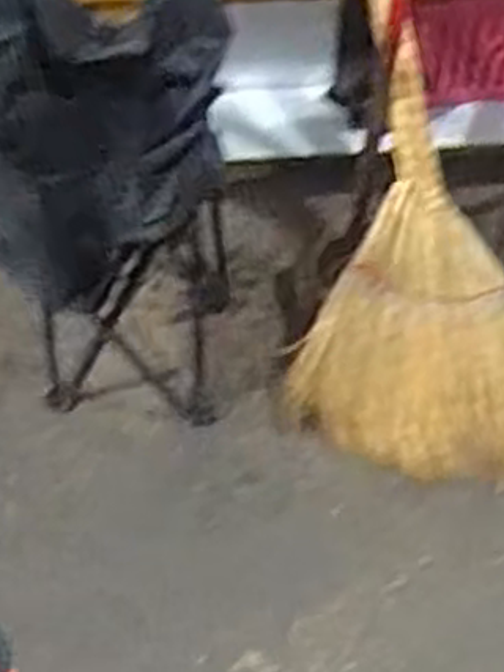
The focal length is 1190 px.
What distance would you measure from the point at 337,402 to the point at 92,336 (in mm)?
358

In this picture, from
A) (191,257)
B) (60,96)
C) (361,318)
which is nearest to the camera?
(60,96)

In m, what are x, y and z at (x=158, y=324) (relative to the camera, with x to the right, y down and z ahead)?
(-0.144, -0.016, 1.870)

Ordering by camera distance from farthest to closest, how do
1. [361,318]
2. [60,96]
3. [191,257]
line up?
1. [191,257]
2. [361,318]
3. [60,96]

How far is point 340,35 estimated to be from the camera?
5.623 ft

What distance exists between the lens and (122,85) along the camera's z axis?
1.470 m

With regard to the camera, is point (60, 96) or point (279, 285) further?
point (279, 285)

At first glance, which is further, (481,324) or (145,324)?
(145,324)

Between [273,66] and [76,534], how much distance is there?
0.741 m

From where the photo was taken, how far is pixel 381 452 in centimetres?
169.2

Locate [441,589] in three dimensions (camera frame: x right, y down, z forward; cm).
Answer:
(25.7, 34.4, 158.4)

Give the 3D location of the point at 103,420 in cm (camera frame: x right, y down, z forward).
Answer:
(-21.7, 12.6, 177.1)

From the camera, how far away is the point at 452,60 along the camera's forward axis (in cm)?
174.1

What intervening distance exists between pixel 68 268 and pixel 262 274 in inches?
15.90

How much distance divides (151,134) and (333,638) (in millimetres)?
686

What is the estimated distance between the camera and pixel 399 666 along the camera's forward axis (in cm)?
152.8

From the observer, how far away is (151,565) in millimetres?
1668

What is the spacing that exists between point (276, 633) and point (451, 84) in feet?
2.762

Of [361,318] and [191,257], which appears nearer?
[361,318]

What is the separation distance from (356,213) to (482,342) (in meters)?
0.389

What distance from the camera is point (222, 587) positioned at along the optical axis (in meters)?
1.635

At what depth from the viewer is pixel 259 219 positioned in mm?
2024

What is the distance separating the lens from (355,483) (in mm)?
1673
